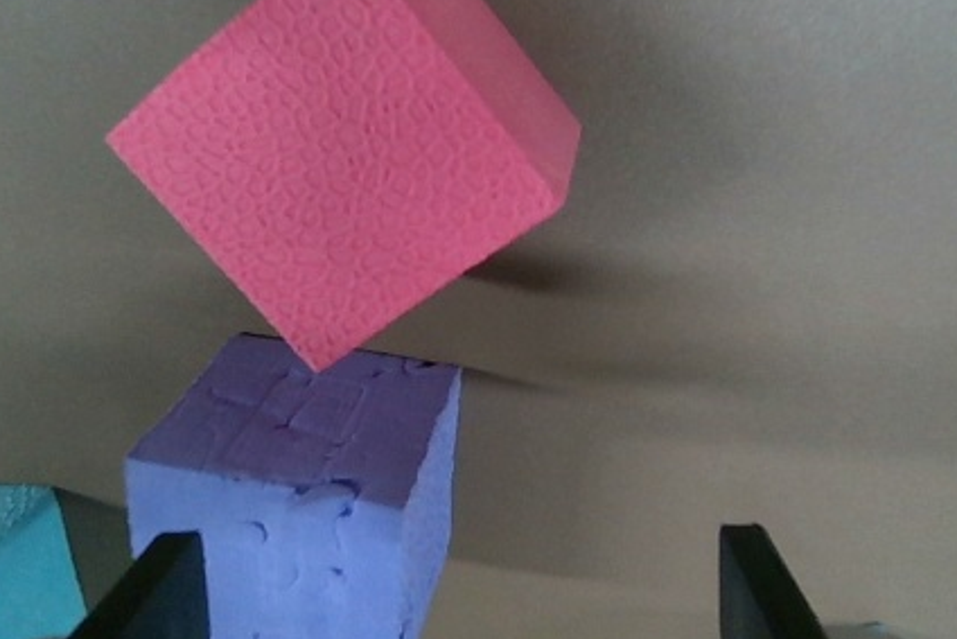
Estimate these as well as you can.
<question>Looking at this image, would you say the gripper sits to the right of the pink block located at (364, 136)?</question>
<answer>Yes.</answer>
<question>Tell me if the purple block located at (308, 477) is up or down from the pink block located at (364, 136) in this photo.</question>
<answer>Down.</answer>
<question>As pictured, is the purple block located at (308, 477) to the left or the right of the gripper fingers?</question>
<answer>Left.</answer>
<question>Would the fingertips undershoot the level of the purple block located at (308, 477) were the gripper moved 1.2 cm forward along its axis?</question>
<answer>Yes.</answer>
